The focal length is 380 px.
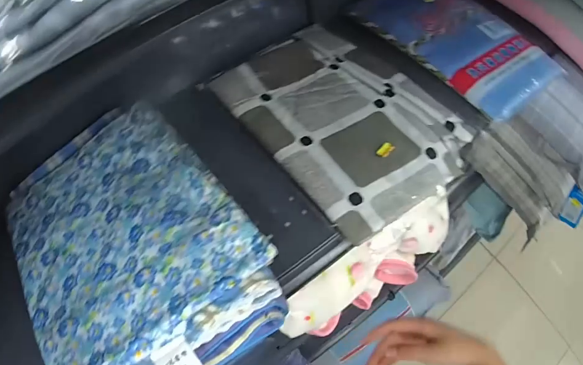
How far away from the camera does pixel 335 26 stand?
61.6 centimetres

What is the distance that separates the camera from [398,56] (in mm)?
575

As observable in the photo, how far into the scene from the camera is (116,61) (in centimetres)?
12.2

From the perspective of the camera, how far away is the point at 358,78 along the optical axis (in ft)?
1.76

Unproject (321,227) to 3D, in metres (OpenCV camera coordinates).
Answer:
(0.034, 0.050, 0.422)

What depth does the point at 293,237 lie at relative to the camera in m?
0.42

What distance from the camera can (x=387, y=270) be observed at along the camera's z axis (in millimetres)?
711

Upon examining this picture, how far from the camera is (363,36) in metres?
0.60

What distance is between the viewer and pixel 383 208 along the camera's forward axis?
1.377ft

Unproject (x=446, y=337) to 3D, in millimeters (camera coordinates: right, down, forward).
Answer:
(180, 163, 369)

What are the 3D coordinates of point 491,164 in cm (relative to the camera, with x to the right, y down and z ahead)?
(47.3, -5.2, 79.3)

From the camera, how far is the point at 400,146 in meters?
0.46
